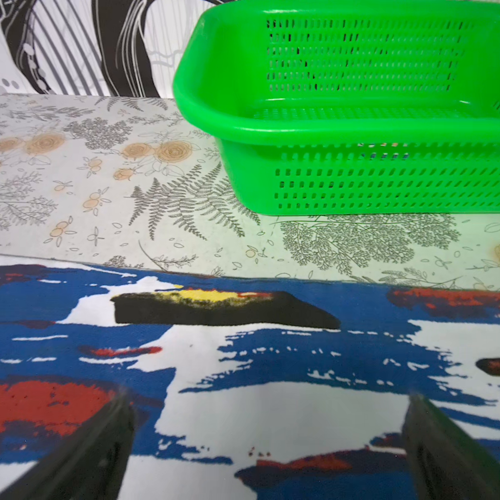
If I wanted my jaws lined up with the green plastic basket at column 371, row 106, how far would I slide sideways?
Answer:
Roughly 12.9 cm right.
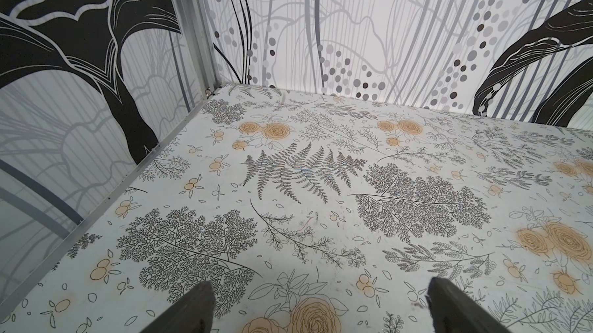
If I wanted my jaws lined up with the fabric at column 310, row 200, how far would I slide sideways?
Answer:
Roughly 1.1 cm left.
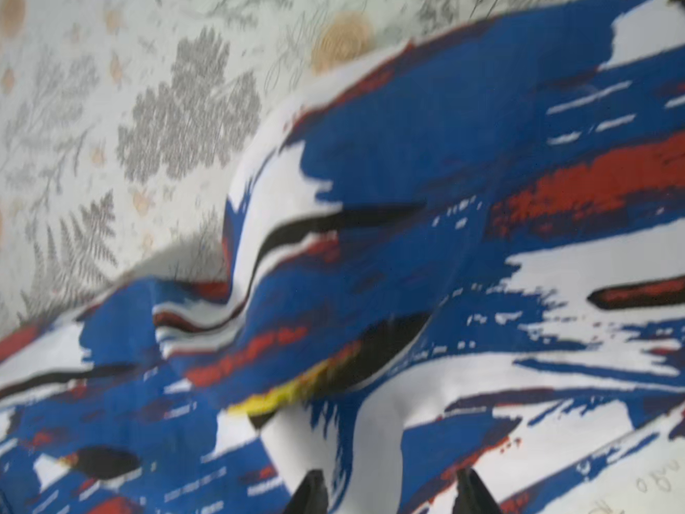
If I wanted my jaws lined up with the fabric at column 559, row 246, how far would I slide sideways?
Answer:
Roughly 7.9 cm right.
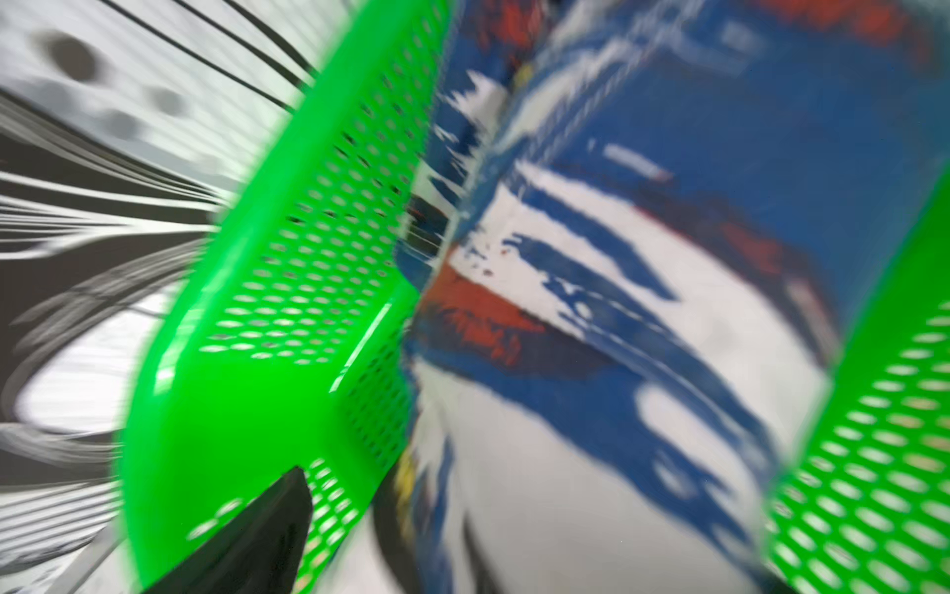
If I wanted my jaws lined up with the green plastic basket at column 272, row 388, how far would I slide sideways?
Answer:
Roughly 12.0 cm left.
